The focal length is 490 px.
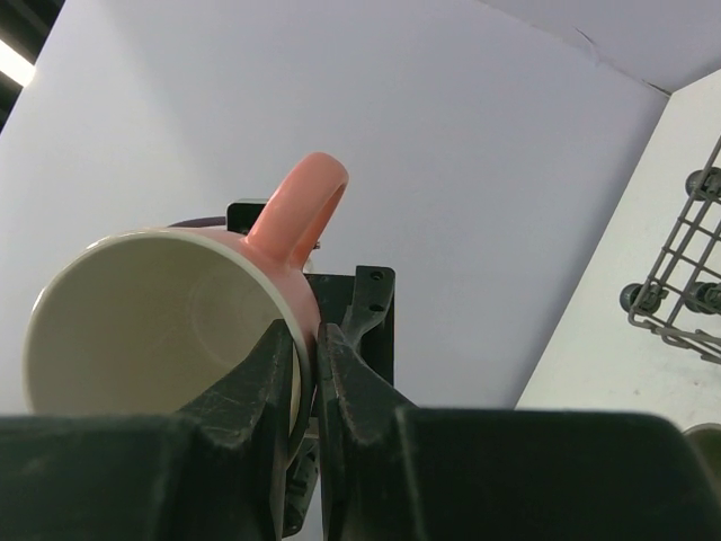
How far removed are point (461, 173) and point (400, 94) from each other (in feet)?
0.519

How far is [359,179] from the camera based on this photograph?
2.551ft

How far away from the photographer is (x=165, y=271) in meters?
0.156

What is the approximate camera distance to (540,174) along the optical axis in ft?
2.618

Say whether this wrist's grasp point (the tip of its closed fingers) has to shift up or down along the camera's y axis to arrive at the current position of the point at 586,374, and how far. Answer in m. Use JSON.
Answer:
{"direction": "down", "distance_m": 0.113}

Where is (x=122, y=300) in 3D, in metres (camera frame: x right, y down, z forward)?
(-0.076, 0.010, 0.150)

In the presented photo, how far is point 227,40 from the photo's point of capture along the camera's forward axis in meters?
0.766

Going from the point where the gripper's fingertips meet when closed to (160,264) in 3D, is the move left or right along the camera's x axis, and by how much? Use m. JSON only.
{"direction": "left", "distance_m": 0.047}

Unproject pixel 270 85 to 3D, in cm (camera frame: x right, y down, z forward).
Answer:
(-14.4, -29.7, 77.0)

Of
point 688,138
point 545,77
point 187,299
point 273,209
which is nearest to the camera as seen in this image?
point 273,209

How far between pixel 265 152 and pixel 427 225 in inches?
11.10

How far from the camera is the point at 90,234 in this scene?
2.456 ft

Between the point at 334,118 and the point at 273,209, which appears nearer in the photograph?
the point at 273,209

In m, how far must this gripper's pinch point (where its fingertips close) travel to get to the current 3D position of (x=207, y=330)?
0.050

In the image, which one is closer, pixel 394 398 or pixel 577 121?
pixel 394 398

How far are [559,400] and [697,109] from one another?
441 mm

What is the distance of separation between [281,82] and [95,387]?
71.0cm

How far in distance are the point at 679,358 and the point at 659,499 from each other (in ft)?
1.869

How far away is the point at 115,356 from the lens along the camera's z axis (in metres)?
0.154

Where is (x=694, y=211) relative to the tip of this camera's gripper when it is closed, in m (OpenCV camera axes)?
(0.407, -0.087, 0.459)

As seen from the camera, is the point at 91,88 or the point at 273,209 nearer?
the point at 273,209

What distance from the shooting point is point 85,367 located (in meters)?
0.145

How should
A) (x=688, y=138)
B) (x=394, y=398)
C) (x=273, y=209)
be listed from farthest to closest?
(x=688, y=138) > (x=273, y=209) > (x=394, y=398)

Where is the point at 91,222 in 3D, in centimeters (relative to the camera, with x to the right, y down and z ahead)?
(-43.3, -7.7, 74.9)

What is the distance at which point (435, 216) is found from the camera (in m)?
0.786

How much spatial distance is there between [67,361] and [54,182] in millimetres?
751

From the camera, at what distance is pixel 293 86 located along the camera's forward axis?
2.534 ft
